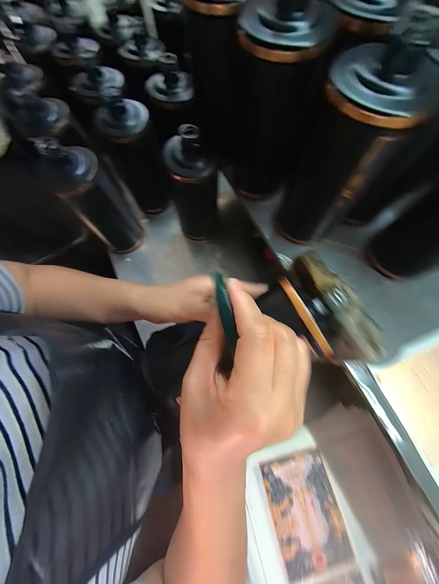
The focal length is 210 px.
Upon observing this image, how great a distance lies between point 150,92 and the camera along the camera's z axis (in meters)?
0.34

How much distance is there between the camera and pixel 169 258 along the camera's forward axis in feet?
1.50

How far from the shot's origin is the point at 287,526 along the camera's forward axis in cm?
30.4

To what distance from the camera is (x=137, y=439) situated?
0.23m

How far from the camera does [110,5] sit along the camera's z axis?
0.37 metres

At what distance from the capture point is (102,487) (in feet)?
0.60

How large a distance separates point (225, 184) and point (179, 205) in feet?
0.42

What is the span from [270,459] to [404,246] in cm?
35.2

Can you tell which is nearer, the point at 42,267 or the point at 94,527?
the point at 94,527

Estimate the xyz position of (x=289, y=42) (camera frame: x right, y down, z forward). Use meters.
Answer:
(0.058, -0.206, 0.173)

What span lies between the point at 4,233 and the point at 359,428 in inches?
30.68

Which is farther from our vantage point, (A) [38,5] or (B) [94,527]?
(A) [38,5]

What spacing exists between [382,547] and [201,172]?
1.949ft

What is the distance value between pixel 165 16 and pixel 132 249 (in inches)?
16.37

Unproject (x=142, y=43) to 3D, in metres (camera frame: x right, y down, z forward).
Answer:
(-0.131, -0.421, 0.356)

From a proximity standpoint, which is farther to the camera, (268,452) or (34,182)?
(34,182)

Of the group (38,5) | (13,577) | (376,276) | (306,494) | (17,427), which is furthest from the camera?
(38,5)

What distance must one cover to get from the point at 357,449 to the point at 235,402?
0.36 m

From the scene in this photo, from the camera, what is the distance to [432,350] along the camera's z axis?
0.26m

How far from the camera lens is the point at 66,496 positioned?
16.0 centimetres

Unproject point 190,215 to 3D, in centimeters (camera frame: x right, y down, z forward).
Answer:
(-6.3, -16.5, 45.3)

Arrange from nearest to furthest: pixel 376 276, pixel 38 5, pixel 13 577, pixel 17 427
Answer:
pixel 13 577, pixel 17 427, pixel 376 276, pixel 38 5

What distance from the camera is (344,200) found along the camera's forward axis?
22.2 cm
